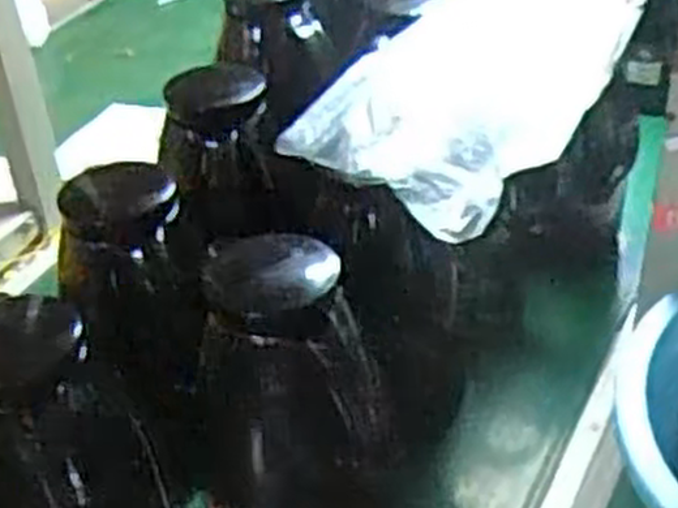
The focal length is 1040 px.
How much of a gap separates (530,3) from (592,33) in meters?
0.054

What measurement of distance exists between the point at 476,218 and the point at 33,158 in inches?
19.72

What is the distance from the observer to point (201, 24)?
1.514 metres

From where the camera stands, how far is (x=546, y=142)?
711mm

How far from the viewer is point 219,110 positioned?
0.782 m

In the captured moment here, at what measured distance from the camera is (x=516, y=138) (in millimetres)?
705

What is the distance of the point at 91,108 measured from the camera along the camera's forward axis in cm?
138.4

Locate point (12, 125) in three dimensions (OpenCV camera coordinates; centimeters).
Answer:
(-29.7, -11.7, 93.7)

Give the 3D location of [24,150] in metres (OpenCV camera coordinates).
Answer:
(-0.294, -0.097, 0.962)

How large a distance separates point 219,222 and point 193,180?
3.6 cm

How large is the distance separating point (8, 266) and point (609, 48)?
0.557m

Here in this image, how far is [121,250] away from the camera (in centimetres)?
65.3

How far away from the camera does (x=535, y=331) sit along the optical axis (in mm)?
865

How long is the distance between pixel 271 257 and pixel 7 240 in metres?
0.416

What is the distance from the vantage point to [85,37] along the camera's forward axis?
4.681 ft

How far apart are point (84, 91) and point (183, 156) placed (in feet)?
2.161

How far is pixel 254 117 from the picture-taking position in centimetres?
78.8

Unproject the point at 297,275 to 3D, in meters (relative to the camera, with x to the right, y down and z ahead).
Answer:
(-0.026, 0.013, 0.640)
